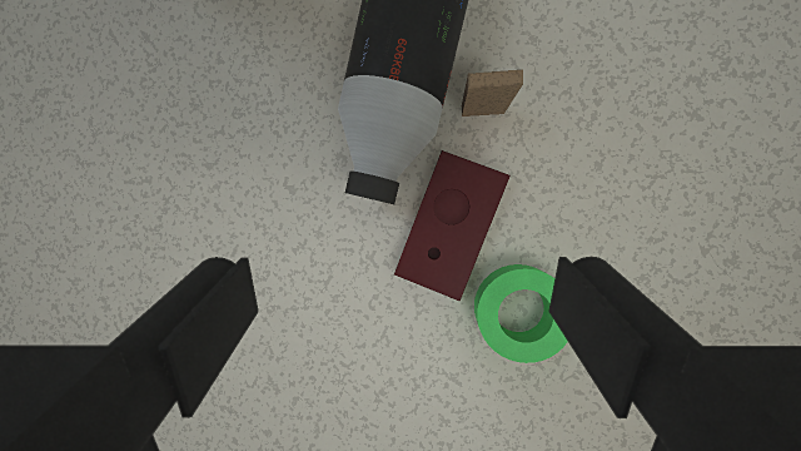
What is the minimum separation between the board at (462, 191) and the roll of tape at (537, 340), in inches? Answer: 0.4
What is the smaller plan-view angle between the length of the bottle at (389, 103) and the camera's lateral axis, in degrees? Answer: 77
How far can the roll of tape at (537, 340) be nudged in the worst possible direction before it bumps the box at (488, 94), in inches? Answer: 3.8
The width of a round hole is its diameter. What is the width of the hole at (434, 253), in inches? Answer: 0.3
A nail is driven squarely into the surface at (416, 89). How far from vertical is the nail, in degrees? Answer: 33
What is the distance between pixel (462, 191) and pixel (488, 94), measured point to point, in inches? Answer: 2.3
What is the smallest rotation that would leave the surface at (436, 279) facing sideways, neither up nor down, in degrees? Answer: 90
